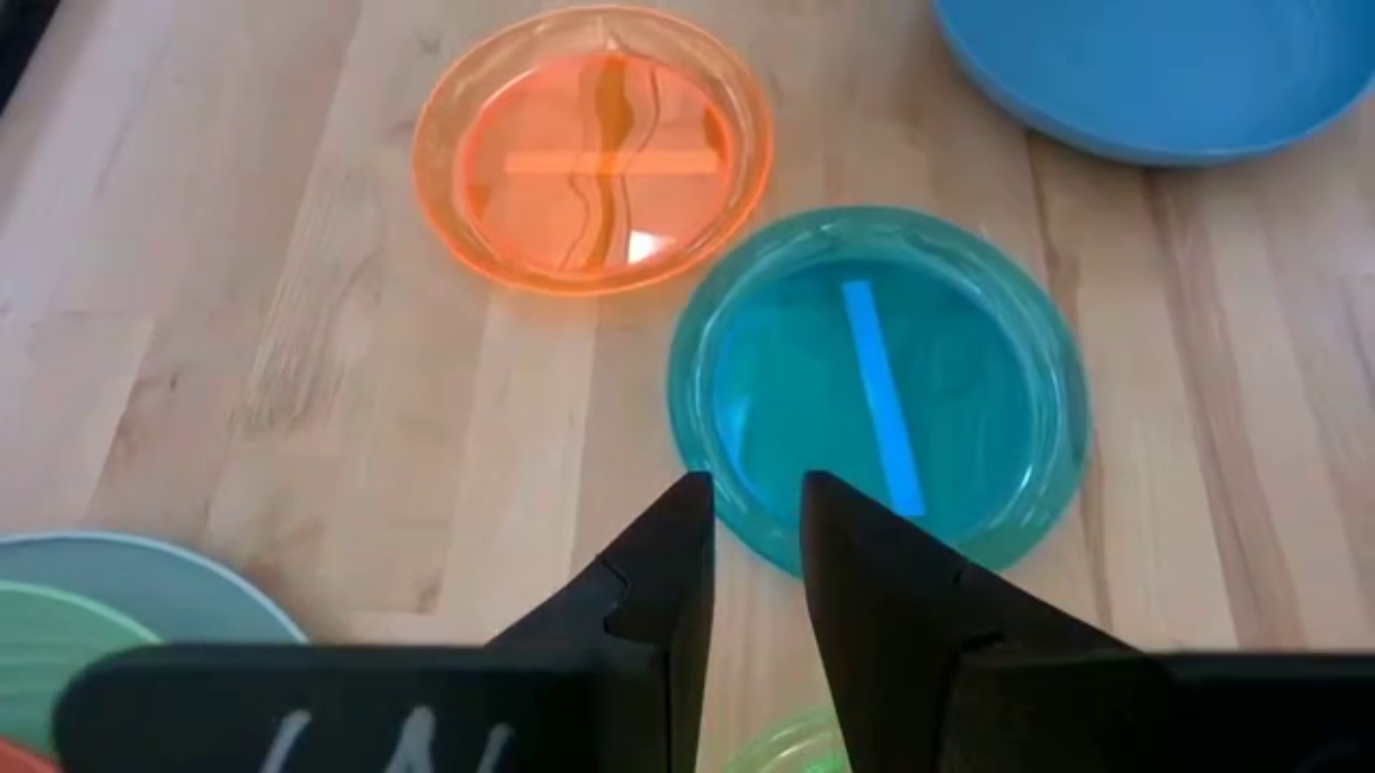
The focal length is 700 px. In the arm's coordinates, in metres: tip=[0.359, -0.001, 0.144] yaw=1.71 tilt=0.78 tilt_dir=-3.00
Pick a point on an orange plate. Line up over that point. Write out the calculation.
Orange plate: pixel (594, 136)
Going straight down, the gripper lands at: (723, 623)
Offset right in the picture ≈ -0.057 m
Offset up in the picture ≈ 0.213 m
Picture right, in the arm's axes = (cos(yaw), sin(yaw)) = (cos(1.71), sin(1.71)) = (-0.139, 0.990)
Picture up, in the arm's axes = (-sin(yaw), cos(yaw)) = (-0.990, -0.139)
Move = offset right * picture right + offset up * picture up = -0.057 * (-0.139, 0.990) + 0.213 * (-0.990, -0.139) = (-0.203, -0.086) m
Goal = tip + move = (0.359, -0.001) + (-0.203, -0.086) = (0.156, -0.087) m
Distance to move = sqrt((-0.203)^2 + (-0.086)^2) = 0.220 m
Lined up before moving (within 0.02 m)? 0.220 >= 0.02, so no
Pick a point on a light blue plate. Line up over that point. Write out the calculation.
Light blue plate: pixel (1163, 82)
Going straight down, the gripper lands at: (723, 623)
Offset right in the picture ≈ 0.208 m
Offset up in the picture ≈ 0.238 m
Picture right, in the arm's axes = (cos(yaw), sin(yaw)) = (cos(1.71), sin(1.71)) = (-0.139, 0.990)
Picture up, in the arm's axes = (-sin(yaw), cos(yaw)) = (-0.990, -0.139)
Move = offset right * picture right + offset up * picture up = 0.208 * (-0.139, 0.990) + 0.238 * (-0.990, -0.139) = (-0.265, 0.173) m
Goal = tip + move = (0.359, -0.001) + (-0.265, 0.173) = (0.094, 0.172) m
Distance to move = sqrt((-0.265)^2 + 0.173^2) = 0.316 m
Lined up before moving (within 0.02 m)? 0.316 >= 0.02, so no
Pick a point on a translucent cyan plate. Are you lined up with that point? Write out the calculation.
Translucent cyan plate: pixel (875, 355)
Going straight down, the gripper lands at: (723, 623)
Offset right in the picture ≈ 0.062 m
Offset up in the picture ≈ 0.101 m
Picture right, in the arm's axes = (cos(yaw), sin(yaw)) = (cos(1.71), sin(1.71)) = (-0.139, 0.990)
Picture up, in the arm's axes = (-sin(yaw), cos(yaw)) = (-0.990, -0.139)
Move = offset right * picture right + offset up * picture up = 0.062 * (-0.139, 0.990) + 0.101 * (-0.990, -0.139) = (-0.109, 0.047) m
Goal = tip + move = (0.359, -0.001) + (-0.109, 0.047) = (0.250, 0.046) m
Distance to move = sqrt((-0.109)^2 + 0.047^2) = 0.119 m
Lined up (within 0.02 m)? 0.119 >= 0.02, so no
